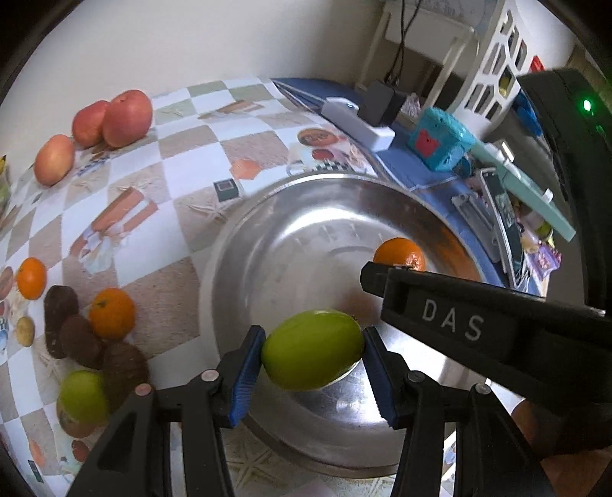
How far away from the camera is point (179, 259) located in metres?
0.16

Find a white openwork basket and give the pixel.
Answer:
[493, 77]

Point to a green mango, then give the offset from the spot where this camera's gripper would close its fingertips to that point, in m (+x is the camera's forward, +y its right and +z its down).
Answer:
(312, 350), offset (-0.034, 0.001, 0.000)

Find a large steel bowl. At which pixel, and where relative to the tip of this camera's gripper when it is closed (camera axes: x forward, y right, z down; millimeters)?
(268, 214), offset (38, -31, -75)

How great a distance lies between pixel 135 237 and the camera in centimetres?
15.7

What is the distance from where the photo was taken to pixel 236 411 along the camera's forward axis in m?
0.07

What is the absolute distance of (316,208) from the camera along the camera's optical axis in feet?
0.65

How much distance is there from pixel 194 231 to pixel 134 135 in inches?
7.43

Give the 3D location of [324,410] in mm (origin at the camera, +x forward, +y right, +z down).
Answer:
(134, 9, 92)

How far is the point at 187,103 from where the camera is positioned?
269mm

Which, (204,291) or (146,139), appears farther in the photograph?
(146,139)

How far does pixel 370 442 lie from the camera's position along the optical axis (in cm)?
11.9

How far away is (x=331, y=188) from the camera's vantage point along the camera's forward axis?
19.6 centimetres

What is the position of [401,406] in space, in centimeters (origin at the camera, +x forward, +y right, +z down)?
(6.4, 3.0, 4.6)

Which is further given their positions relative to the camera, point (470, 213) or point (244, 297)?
point (470, 213)

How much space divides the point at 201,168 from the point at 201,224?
0.226 ft

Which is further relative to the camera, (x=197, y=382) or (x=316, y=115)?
(x=316, y=115)

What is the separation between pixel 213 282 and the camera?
5.00 inches

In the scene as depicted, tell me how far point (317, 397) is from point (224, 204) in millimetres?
170

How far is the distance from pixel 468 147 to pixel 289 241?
32.5 centimetres
